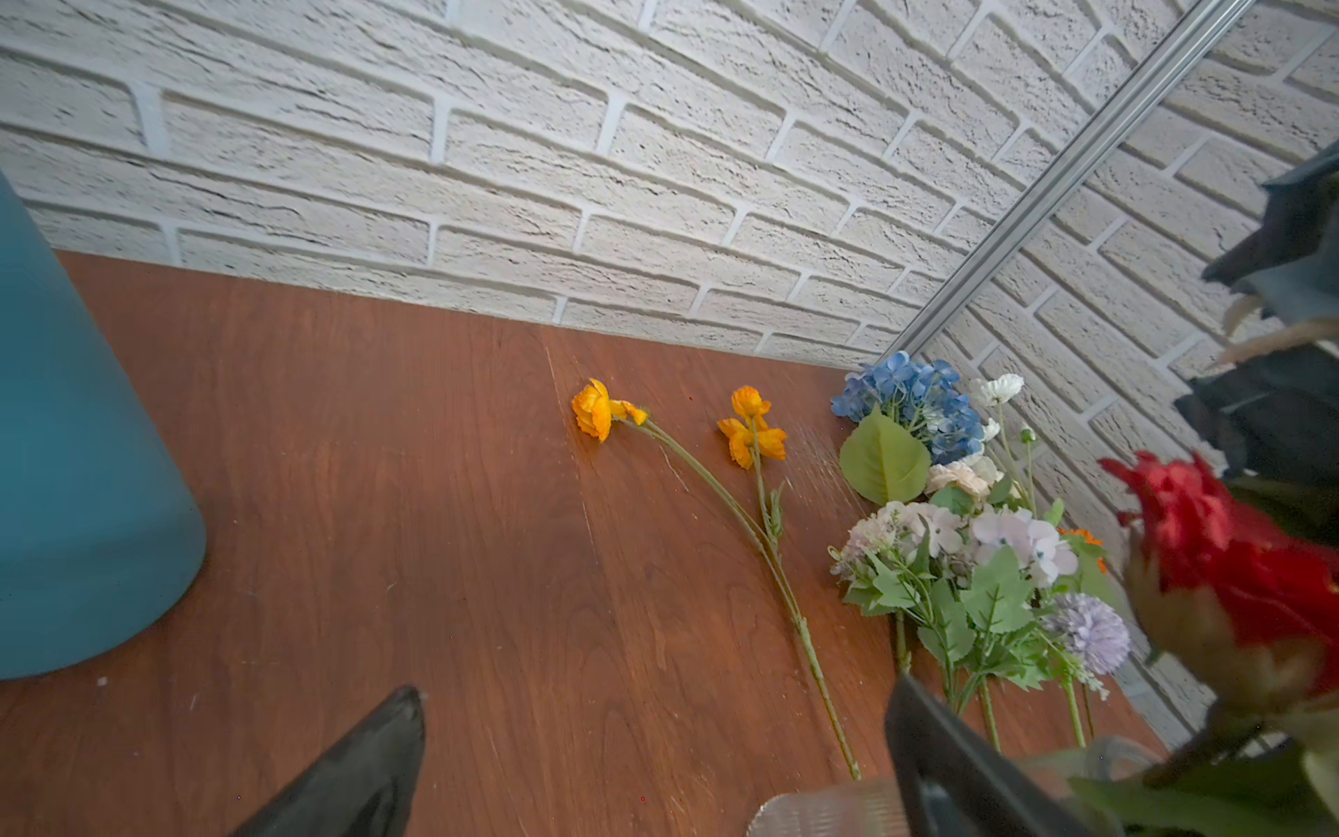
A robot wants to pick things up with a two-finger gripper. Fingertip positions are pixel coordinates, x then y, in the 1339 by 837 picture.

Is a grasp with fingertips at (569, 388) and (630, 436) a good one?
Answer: Yes

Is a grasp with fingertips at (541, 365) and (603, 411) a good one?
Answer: No

